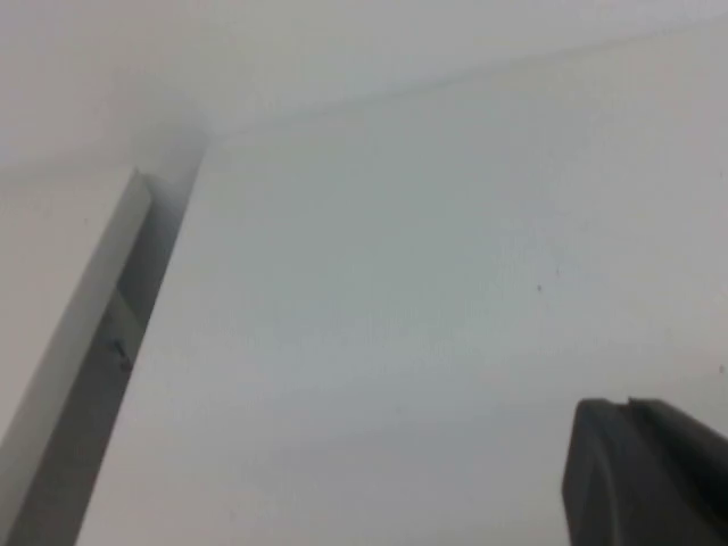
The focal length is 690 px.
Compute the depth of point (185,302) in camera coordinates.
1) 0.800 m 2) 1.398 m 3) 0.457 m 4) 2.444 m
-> 3
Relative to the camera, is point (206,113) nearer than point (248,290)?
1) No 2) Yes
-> 1
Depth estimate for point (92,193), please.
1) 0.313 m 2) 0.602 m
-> 2
